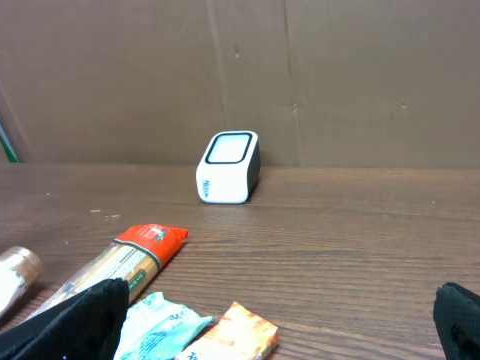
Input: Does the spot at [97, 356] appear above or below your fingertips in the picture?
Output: Below
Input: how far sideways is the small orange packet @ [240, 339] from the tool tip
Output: 3.5 centimetres left
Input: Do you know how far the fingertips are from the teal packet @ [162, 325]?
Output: 24.4 centimetres
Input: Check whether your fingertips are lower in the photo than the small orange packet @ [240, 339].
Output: No
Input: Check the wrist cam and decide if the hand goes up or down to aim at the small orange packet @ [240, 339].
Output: Down
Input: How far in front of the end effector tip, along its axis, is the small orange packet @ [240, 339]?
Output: 11.8 centimetres
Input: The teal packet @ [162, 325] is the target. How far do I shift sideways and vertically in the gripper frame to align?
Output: 10.8 centimetres left, 17.0 centimetres down
